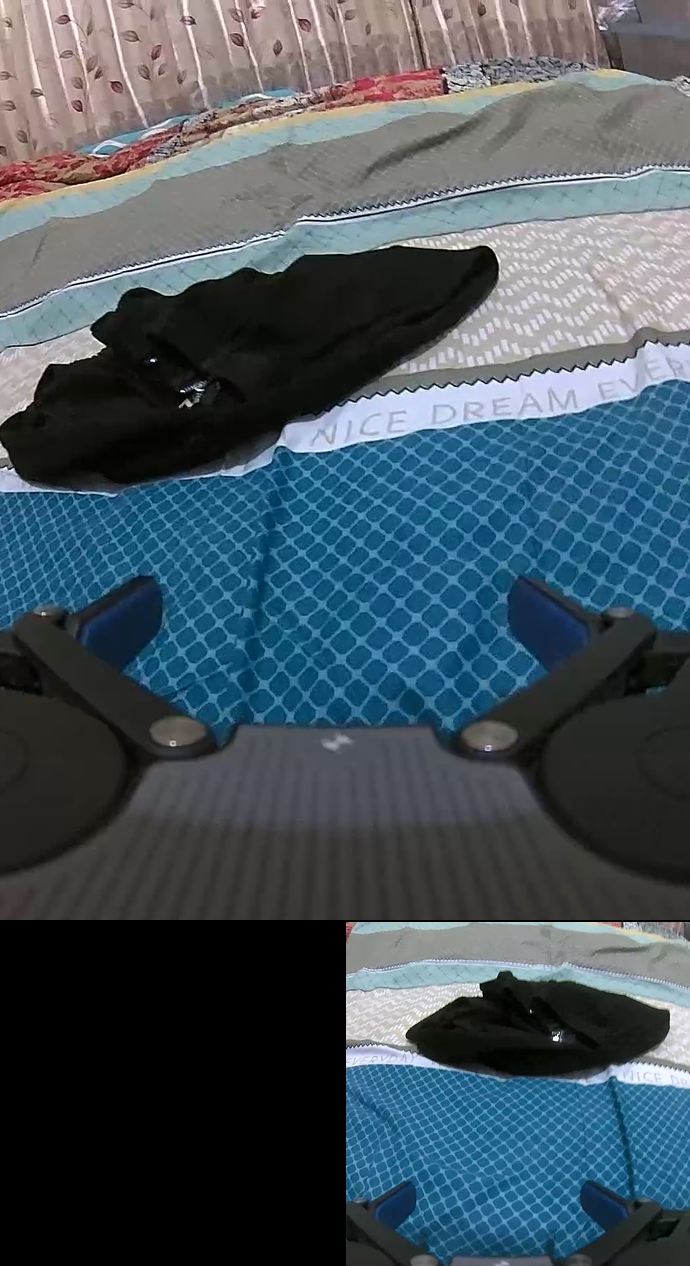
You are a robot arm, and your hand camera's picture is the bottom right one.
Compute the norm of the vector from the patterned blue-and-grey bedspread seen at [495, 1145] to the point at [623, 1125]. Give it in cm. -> 14.2 centimetres
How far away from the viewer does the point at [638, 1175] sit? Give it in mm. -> Its depth is about 231 millimetres.
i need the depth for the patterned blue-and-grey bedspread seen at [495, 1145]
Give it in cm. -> Somewhere near 25.7 centimetres.
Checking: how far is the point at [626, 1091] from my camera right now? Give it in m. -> That's 0.316 metres.
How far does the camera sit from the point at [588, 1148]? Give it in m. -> 0.253 metres, roughly.
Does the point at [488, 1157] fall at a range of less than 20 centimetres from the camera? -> No
